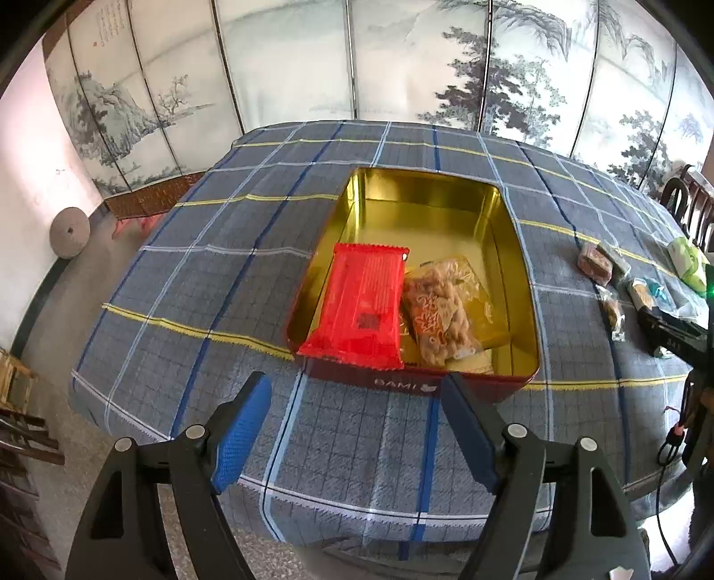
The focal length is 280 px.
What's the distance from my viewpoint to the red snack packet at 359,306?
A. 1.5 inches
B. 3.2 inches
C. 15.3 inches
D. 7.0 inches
D
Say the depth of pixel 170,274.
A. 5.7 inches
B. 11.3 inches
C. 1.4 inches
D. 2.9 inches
B
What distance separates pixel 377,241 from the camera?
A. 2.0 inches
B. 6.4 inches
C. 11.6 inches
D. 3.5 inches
C
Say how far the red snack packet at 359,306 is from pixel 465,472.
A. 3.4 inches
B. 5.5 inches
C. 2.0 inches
B
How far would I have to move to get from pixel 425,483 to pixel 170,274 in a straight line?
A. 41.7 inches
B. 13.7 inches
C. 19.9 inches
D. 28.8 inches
B
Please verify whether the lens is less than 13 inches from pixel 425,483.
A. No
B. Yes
B
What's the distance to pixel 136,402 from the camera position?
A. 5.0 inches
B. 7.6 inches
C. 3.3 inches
B
